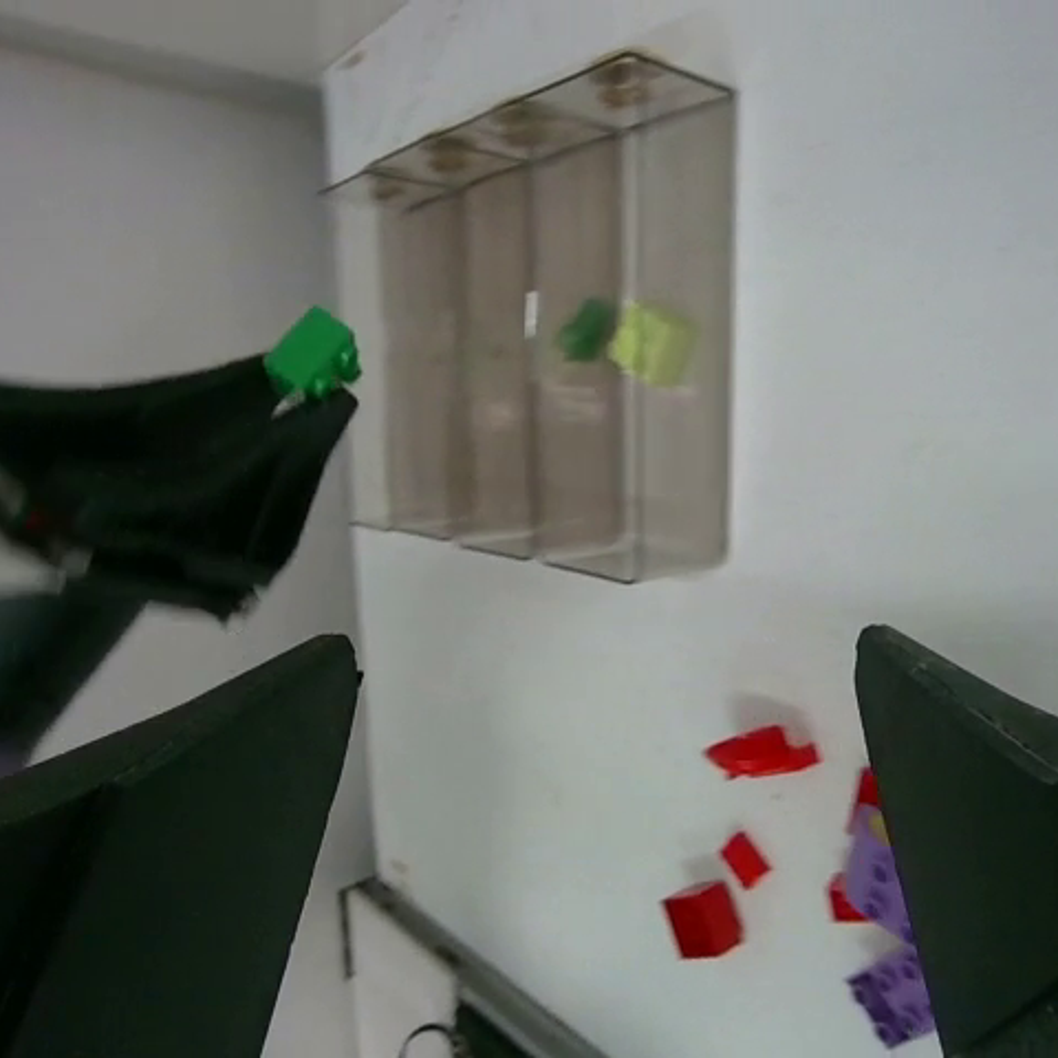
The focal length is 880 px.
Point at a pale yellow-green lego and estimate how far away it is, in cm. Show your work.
Pixel: (653, 347)
Edges: (615, 333), (688, 358)
Size in pixels = sqrt((688 - 615)^2 + (358 - 333)^2) = 77 px
True size: about 4.0 cm
Depth = focal length * true size / size in pixels = 880 * 4.0 / 77 = 45.7 cm
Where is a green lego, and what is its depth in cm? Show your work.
Pixel: (314, 362)
Edges: (282, 395), (348, 329)
Size in pixels = sqrt((348 - 282)^2 + (395 - 329)^2) = 93 px
True size: about 3.6 cm
Depth = focal length * true size / size in pixels = 880 * 3.6 / 93 = 34.1 cm
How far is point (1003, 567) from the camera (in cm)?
32.5
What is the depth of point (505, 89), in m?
0.522
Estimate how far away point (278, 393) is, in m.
0.347
